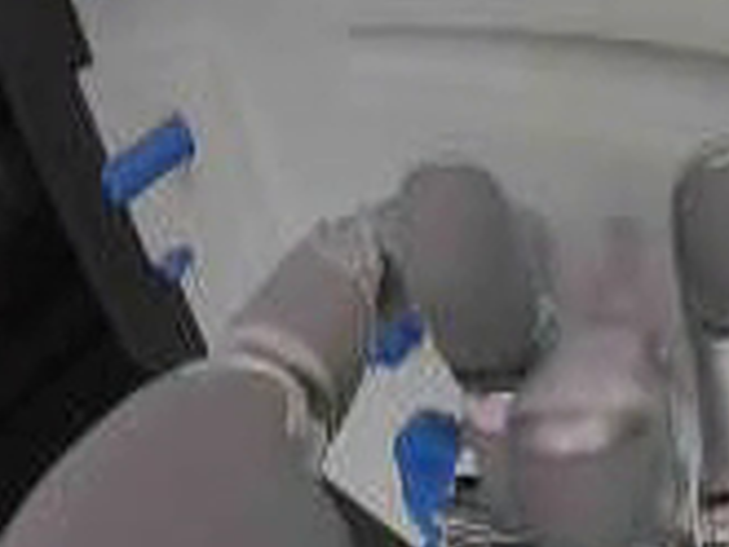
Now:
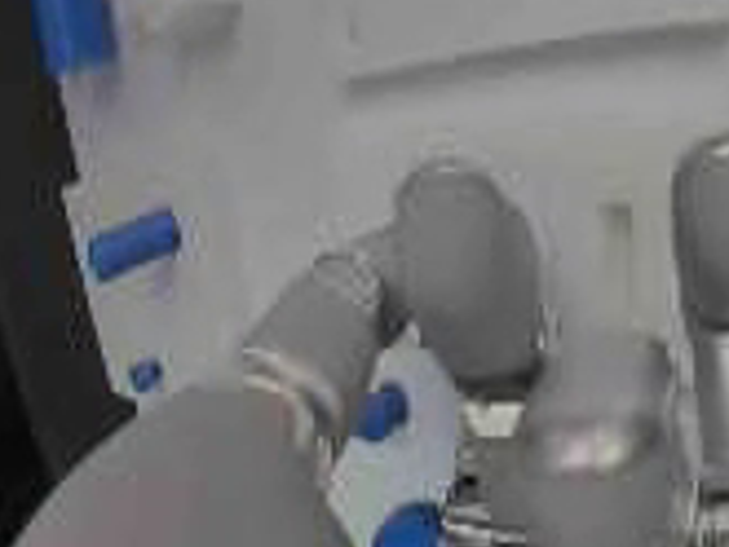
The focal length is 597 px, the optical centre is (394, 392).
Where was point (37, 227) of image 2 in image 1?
[58, 98]
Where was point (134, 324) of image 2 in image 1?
[160, 217]
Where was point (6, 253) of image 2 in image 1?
[34, 108]
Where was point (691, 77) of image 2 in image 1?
[720, 96]
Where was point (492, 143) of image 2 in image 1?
[500, 116]
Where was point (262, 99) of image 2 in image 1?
[263, 19]
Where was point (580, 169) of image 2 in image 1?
[593, 164]
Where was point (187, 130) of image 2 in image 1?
[192, 34]
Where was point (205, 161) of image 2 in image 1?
[211, 75]
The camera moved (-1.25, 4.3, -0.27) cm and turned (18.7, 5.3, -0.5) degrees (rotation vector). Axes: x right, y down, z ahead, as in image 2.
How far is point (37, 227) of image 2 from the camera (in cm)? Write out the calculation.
In image 1: (58, 98)
Lens distortion: too large to triangulate
Depth: about 37.0 cm
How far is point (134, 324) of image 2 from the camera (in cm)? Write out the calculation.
In image 1: (160, 217)
Lens distortion: too large to triangulate
Depth: about 27.3 cm
